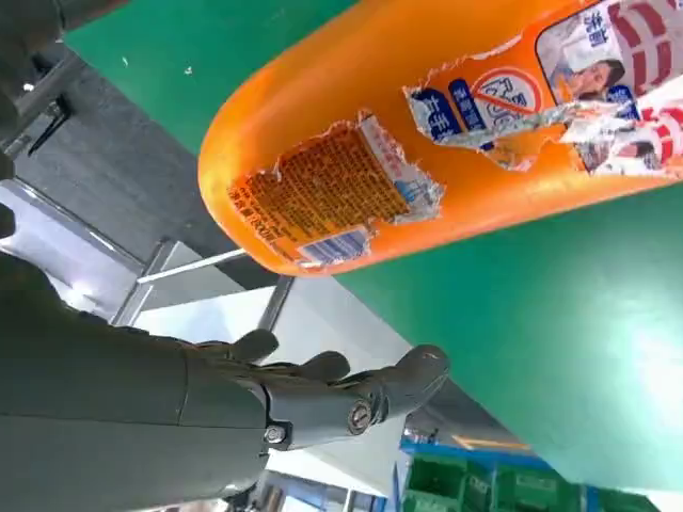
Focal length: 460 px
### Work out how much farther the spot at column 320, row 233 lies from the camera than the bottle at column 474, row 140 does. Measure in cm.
4.2

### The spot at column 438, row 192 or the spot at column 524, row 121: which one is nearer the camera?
spot at column 524, row 121

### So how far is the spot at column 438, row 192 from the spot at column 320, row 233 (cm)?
4.5

